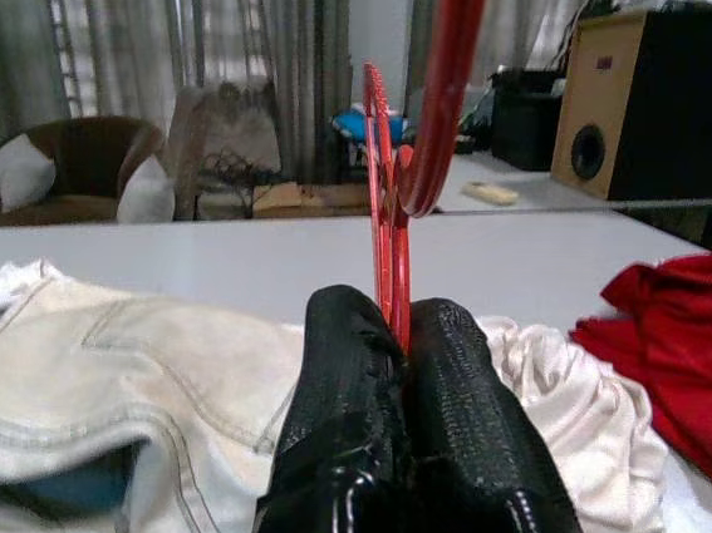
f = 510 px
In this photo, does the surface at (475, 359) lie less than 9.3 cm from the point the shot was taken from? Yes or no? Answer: yes
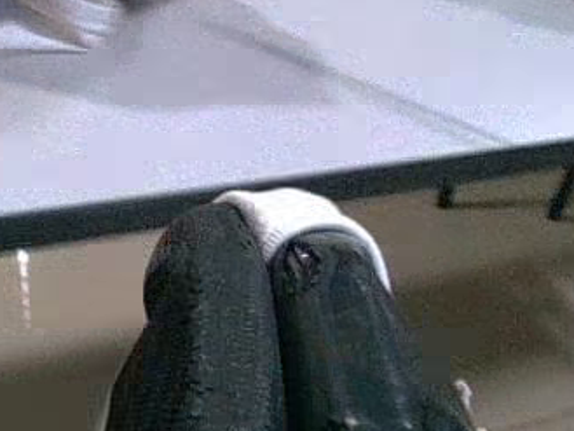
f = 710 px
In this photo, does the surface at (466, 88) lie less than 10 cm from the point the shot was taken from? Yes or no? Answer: no
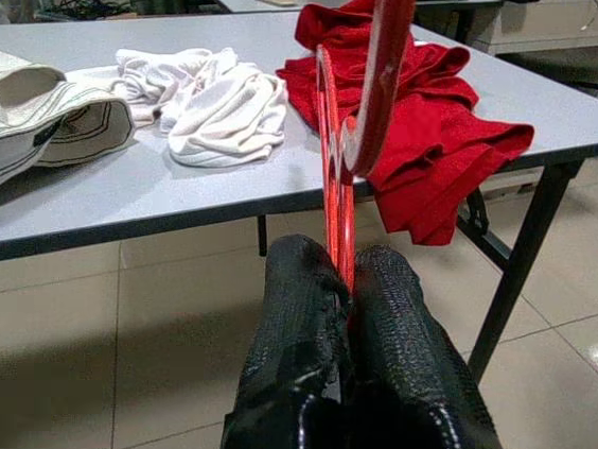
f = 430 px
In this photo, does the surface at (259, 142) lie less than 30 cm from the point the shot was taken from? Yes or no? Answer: no
